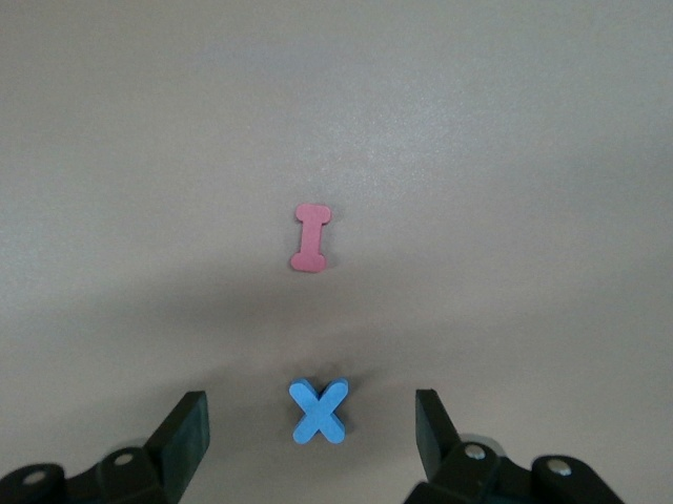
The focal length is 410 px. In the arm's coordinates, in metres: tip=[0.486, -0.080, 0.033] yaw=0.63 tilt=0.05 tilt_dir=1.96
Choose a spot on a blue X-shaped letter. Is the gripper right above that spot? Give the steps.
Blue X-shaped letter: at (321, 419)
Going straight down, the gripper lands at: (315, 366)
Gap right in the image ≈ 0.003 m
Gap up in the image ≈ -0.025 m
Image right, in the arm's axes = (cos(yaw), sin(yaw)) = (cos(0.63), sin(0.63)) = (0.808, 0.589)
Image up, in the arm's axes = (-sin(yaw), cos(yaw)) = (-0.589, 0.808)
Move = gap right · image right + gap up · image up = 0.003 · (0.808, 0.589) + (-0.025) · (-0.589, 0.808) = (0.017, -0.018) m
New position = tip + move = (0.486, -0.080) + (0.017, -0.018) = (0.503, -0.098) m
Distance to move = √(0.017² + (-0.018)²) = 0.025 m
Lined up (within 0.02 m)? 0.025 ≥ 0.02, so no
